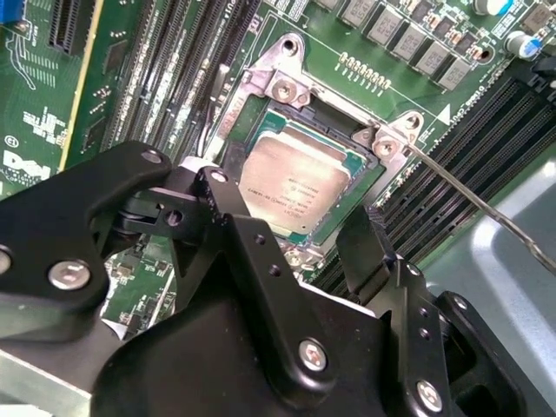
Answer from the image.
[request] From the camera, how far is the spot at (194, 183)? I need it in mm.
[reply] 112 mm.
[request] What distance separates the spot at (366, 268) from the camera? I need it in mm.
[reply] 125 mm.
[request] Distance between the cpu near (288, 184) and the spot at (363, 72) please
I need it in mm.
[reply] 52 mm.
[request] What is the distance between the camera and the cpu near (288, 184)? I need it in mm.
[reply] 145 mm.
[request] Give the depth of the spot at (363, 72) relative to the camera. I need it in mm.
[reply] 124 mm.
